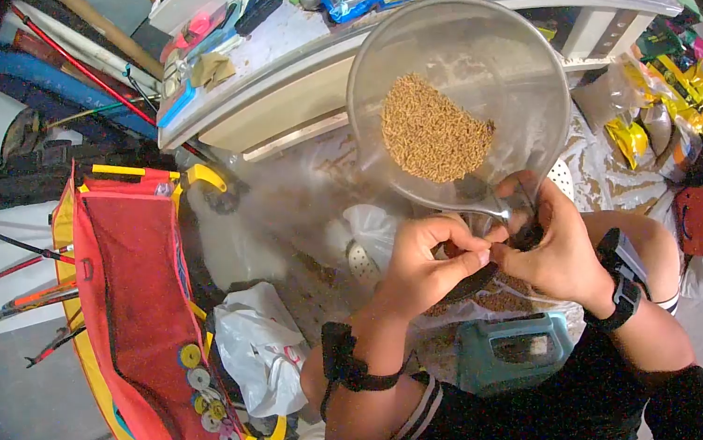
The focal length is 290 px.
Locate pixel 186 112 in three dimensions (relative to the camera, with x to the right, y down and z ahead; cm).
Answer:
(-37.4, -24.1, 53.3)

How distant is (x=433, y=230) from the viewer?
9.40 inches

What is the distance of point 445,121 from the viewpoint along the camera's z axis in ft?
0.843

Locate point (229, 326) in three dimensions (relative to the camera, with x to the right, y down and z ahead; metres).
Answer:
(-0.395, 0.330, 0.809)

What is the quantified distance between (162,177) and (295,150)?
0.457 m

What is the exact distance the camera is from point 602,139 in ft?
1.862

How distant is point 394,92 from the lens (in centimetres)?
25.1

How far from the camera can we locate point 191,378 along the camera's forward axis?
1.947 feet

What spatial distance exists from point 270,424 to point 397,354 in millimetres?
852

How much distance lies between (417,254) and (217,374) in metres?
0.833

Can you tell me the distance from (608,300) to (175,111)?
80.0 centimetres

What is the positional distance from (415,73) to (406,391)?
41.0cm

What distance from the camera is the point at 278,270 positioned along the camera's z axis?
948 millimetres

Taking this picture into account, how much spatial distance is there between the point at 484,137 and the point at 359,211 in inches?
16.92

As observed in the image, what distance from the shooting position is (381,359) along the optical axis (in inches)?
10.07

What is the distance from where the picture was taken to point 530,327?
57.2 centimetres

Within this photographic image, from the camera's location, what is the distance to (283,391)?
715 mm

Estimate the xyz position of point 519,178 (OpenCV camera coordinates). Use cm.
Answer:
(14.1, -3.7, 21.1)
